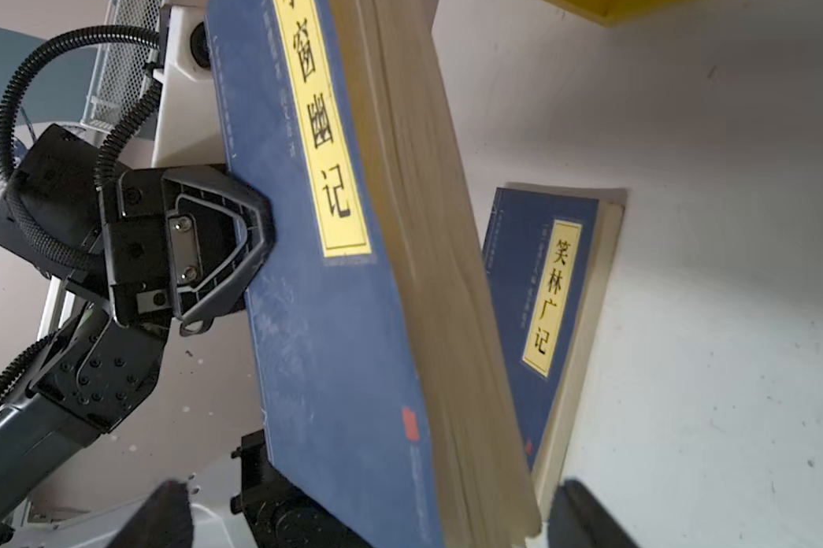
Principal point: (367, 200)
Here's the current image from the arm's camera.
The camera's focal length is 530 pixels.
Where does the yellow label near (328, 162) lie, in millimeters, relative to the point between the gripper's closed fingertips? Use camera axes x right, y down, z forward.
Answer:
(-10, -61, 53)
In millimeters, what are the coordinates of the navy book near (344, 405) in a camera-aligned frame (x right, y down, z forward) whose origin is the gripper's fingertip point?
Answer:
(-7, 8, 69)
